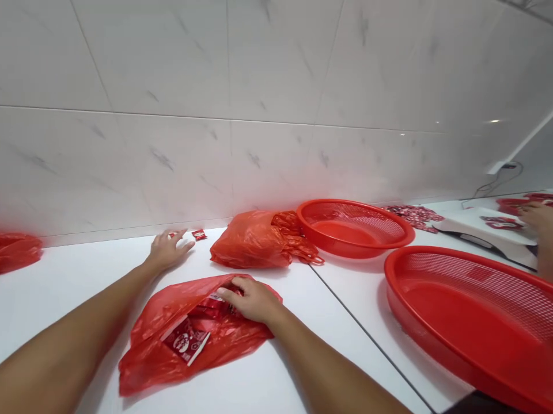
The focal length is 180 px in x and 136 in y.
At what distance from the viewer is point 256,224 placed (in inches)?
18.33

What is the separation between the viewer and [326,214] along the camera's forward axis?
84.5cm

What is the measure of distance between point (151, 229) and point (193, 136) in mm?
415

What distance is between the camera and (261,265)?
46.5 centimetres

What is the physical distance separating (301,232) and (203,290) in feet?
1.25

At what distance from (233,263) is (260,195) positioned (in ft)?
1.03

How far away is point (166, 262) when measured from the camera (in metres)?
0.42

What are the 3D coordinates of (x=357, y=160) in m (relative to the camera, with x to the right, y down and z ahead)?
(0.306, -0.234, 0.721)

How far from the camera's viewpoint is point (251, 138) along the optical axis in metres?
0.51

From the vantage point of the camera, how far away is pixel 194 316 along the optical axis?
33.9cm

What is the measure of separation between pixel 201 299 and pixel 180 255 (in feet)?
0.63

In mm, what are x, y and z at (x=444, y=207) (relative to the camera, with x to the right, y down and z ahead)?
(976, 6, 1148)

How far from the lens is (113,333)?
257mm

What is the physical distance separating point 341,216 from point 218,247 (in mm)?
592

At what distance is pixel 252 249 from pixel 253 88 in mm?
510

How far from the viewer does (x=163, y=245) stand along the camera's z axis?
18.56 inches

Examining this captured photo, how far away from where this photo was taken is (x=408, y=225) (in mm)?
594

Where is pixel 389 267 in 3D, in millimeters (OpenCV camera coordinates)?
(235, 169, 401)
